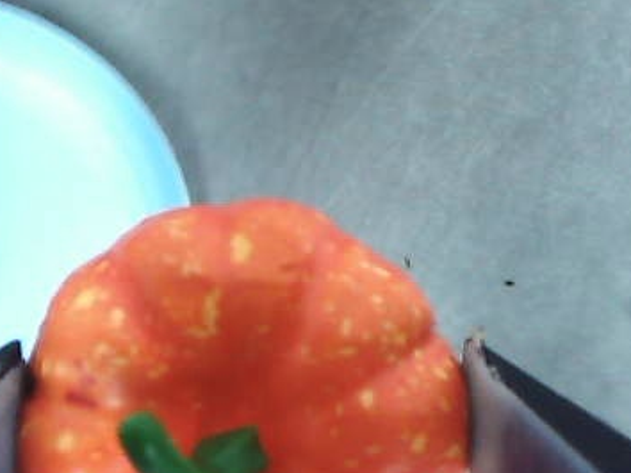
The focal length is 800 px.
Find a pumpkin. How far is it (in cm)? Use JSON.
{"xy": [241, 398], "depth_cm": 12.1}
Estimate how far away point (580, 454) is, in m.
0.104
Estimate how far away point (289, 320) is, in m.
0.121
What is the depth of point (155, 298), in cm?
12.2
